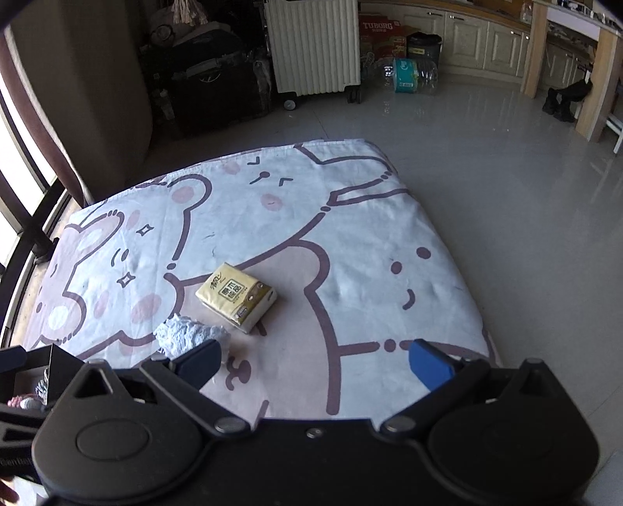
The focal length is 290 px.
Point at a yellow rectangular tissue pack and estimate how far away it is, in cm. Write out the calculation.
Pixel: (230, 292)
Edges: (222, 316), (249, 275)
Span in pixels = √((249 - 222)² + (316 - 275)²) = 49 px
Real span ≈ 5.2 cm
Depth = focal length · real span / span in pixels = 290 · 5.2 / 49 = 30.8 cm
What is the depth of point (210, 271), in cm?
34.5
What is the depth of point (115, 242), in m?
0.404
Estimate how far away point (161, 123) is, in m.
0.954
